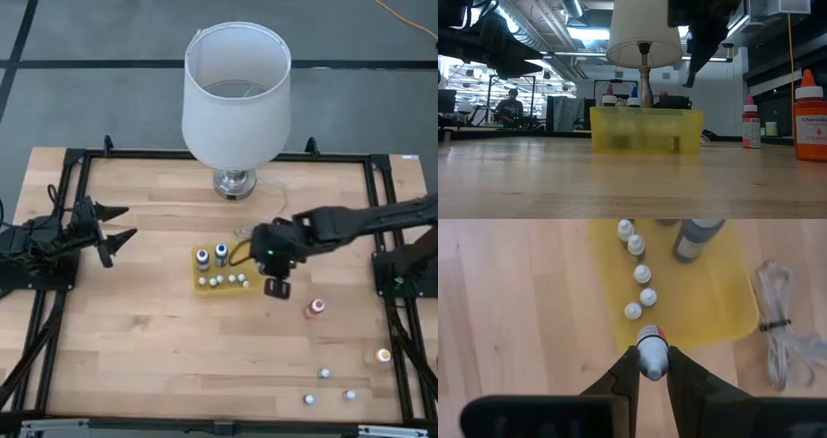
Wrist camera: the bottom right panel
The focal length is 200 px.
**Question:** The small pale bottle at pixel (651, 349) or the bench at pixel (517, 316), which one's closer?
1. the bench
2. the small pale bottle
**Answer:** 2

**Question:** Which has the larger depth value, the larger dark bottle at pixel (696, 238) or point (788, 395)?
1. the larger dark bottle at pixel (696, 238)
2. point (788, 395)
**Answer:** 2

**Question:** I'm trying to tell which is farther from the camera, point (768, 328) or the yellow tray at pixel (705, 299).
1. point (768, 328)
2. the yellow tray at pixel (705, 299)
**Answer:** 2

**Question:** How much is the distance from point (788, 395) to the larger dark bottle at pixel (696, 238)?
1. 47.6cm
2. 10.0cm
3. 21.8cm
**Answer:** 3

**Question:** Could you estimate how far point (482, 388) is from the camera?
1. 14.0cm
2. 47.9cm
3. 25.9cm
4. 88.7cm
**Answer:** 3

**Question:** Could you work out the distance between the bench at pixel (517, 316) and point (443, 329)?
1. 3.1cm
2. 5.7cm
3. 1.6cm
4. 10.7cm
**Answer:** 4

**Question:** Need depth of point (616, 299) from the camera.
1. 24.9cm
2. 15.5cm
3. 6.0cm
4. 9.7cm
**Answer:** 1

